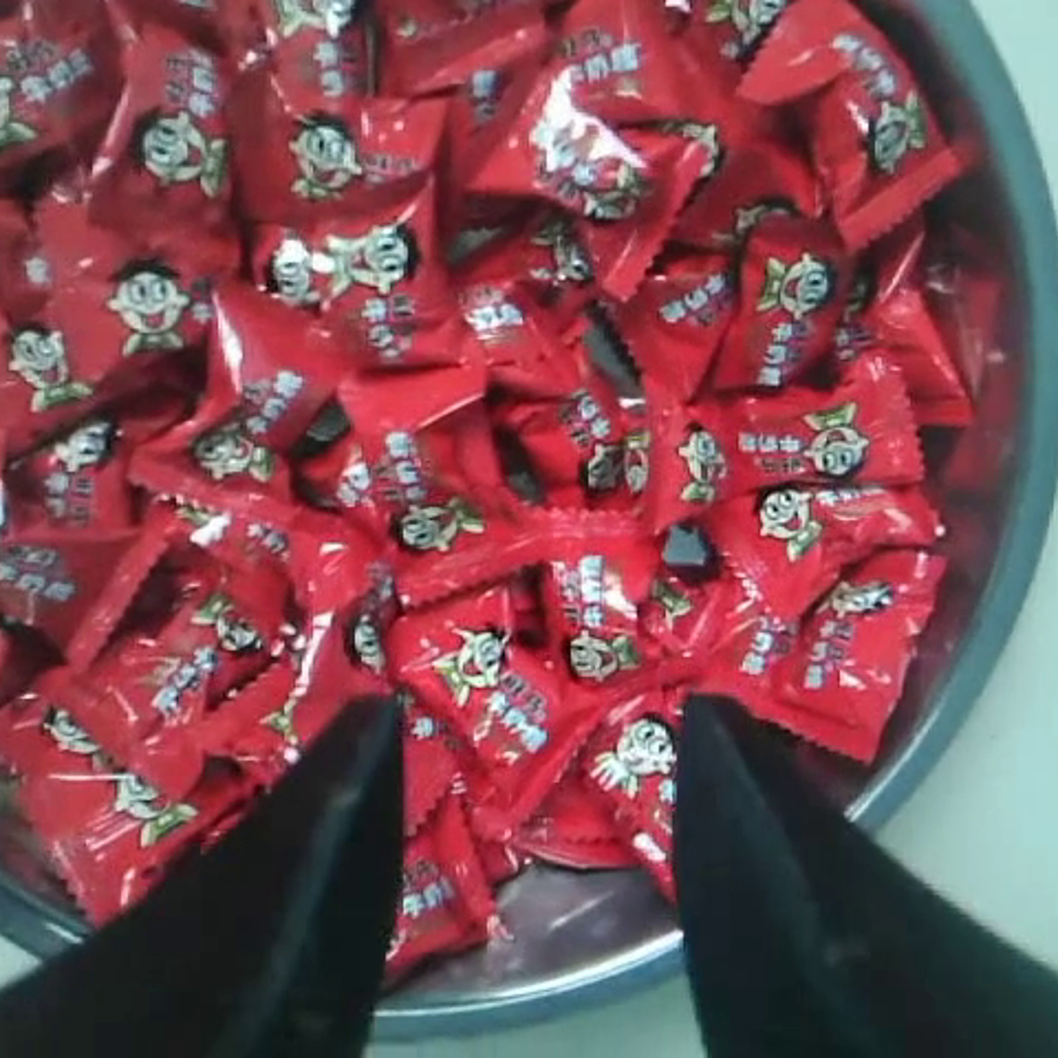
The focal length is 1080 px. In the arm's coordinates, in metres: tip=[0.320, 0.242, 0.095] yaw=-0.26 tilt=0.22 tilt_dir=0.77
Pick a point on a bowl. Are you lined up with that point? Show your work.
Bowl: at (594, 935)
Going straight down, the gripper lands at: (487, 578)
Gap right in the image ~ 0.022 m
Gap up in the image ~ -0.072 m
Image right, in the arm's axes = (cos(yaw), sin(yaw)) = (cos(-0.26), sin(-0.26)) = (0.966, -0.257)
Image up, in the arm's axes = (-sin(yaw), cos(yaw)) = (0.257, 0.966)
Move = gap right * image right + gap up * image up = 0.022 * (0.966, -0.257) + (-0.072) * (0.257, 0.966) = (0.003, -0.075) m
New position = tip + move = (0.320, 0.242) + (0.003, -0.075) = (0.323, 0.167) m
Length of the move = sqrt(0.003**2 + (-0.075)**2) = 0.075 m
Lined up (within 0.02 m)? 0.075 >= 0.02, so no
